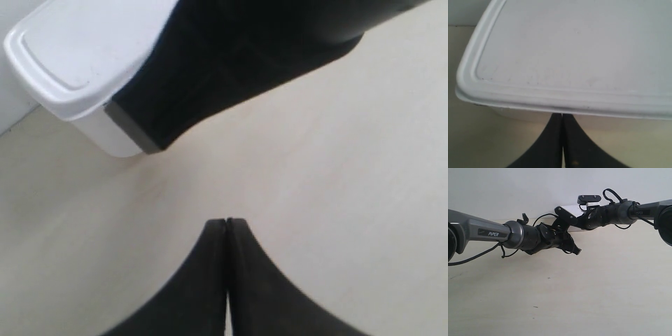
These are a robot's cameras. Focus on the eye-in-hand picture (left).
**Question:** The container at (x=76, y=56), relative to the gripper: left side or right side?
**Answer:** left

**Question:** How far does the arm still need to advance before the fingertips are even with the container at (x=76, y=56)? I need it in millimetres.
**Answer:** 109

